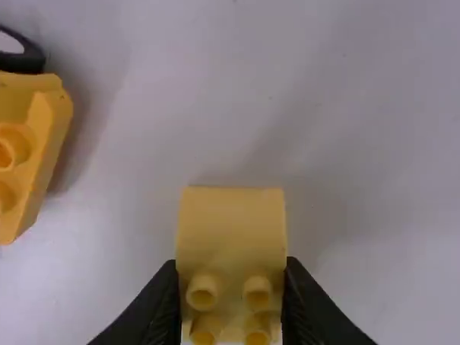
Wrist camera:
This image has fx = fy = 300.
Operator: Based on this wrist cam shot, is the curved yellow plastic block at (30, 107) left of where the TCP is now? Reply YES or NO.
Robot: YES.
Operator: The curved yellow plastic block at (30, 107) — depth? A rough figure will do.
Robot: 0.07 metres.
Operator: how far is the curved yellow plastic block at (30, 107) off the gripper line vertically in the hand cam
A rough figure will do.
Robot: 0.05 metres up.
